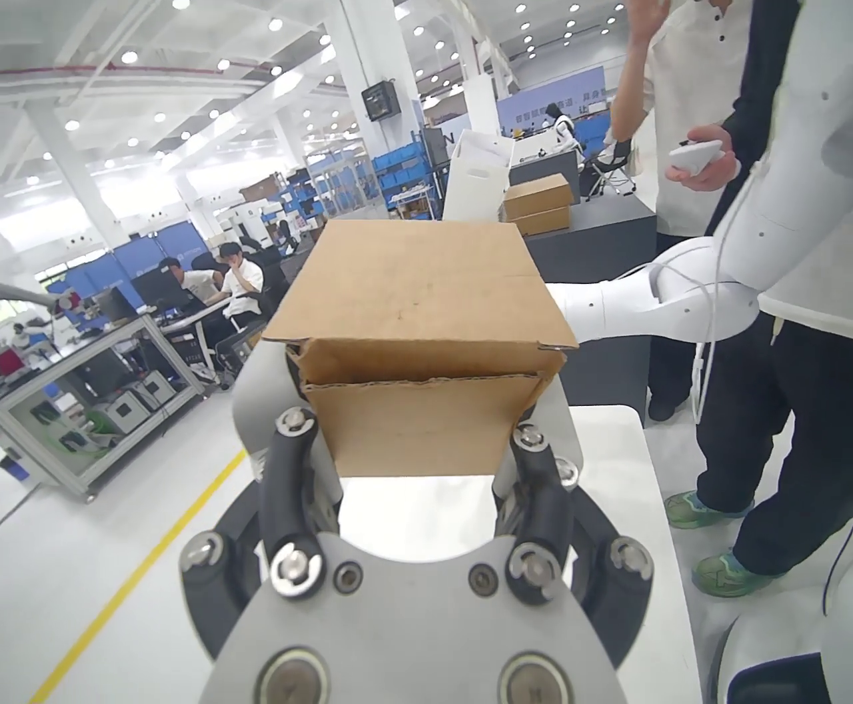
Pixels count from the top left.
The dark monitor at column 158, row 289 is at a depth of 2610 mm.
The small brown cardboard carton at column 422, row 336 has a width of 76 mm.
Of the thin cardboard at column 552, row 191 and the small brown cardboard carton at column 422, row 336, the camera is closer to the small brown cardboard carton.
